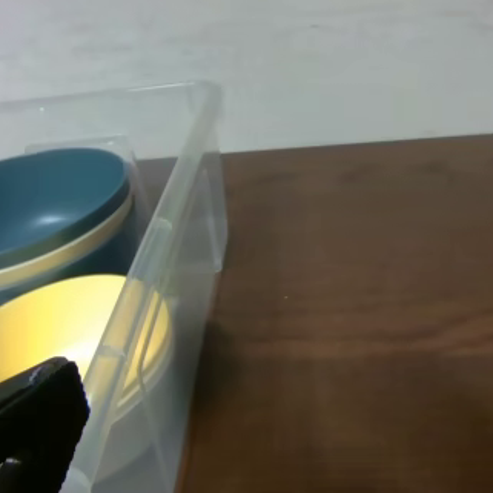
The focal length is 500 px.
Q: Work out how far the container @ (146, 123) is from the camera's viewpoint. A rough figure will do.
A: Its depth is about 0.42 m.
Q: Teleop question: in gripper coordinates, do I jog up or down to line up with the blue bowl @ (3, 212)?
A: You'd move down.
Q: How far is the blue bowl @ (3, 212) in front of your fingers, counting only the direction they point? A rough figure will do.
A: Around 0.29 m to go.
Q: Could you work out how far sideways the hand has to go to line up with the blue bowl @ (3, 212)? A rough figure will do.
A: 0.25 m left, approximately.
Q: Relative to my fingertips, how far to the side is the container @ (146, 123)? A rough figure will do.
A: 0.14 m left.
